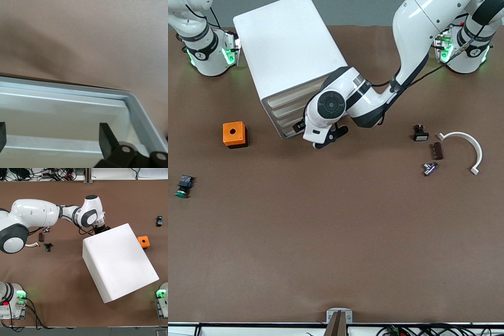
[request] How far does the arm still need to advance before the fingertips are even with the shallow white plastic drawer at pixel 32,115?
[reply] It's 6.0 centimeters.
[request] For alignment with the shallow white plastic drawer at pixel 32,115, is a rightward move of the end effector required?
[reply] No
